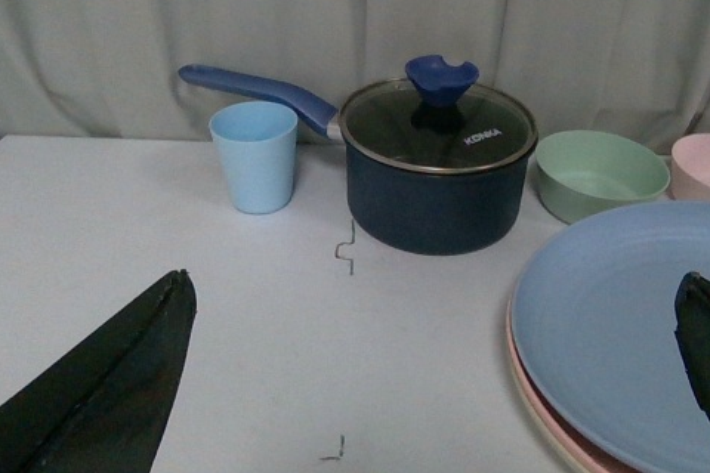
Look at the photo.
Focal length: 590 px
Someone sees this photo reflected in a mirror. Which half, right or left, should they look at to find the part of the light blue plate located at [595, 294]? left
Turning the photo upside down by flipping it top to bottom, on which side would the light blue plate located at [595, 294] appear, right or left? right
